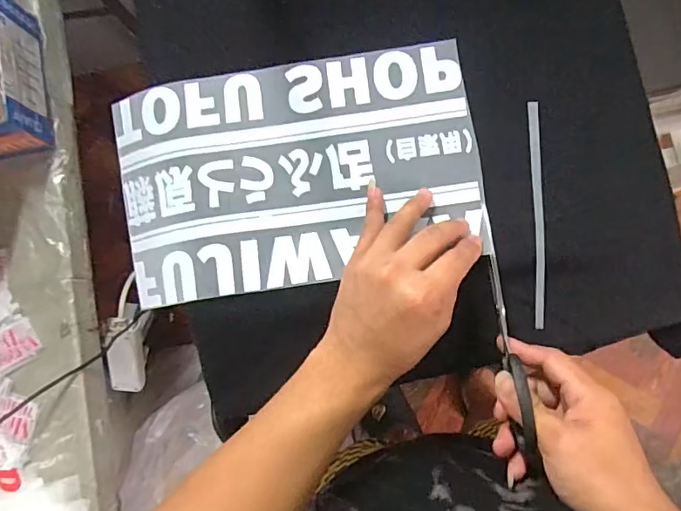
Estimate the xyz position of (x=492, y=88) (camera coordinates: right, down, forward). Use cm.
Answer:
(12.5, -13.8, 40.5)

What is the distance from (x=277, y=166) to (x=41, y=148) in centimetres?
32.8

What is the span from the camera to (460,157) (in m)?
0.402

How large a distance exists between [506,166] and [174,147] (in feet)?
0.905

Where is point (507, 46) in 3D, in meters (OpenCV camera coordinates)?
(0.138, -0.173, 0.405)

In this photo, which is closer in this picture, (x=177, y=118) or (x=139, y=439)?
(x=177, y=118)

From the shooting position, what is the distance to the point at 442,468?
1.194 feet

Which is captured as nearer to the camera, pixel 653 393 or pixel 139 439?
pixel 139 439

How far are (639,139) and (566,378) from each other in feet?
0.662

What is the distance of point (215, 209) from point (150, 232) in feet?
0.215

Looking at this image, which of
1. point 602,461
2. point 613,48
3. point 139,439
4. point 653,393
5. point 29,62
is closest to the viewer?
point 602,461

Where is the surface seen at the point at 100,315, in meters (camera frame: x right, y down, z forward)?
(-0.288, 0.072, 0.625)

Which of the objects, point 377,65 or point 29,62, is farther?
point 29,62

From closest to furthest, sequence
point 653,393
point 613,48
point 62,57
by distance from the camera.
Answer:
point 613,48 < point 62,57 < point 653,393

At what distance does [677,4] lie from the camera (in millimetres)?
493

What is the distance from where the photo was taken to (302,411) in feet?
1.073

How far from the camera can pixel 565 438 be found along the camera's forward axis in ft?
0.977

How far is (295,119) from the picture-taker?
423 mm

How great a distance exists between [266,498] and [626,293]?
0.312 m

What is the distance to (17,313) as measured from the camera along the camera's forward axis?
0.579 m

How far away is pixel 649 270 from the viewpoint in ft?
1.273

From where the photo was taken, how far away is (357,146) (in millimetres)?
413

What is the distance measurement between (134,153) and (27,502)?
389 mm
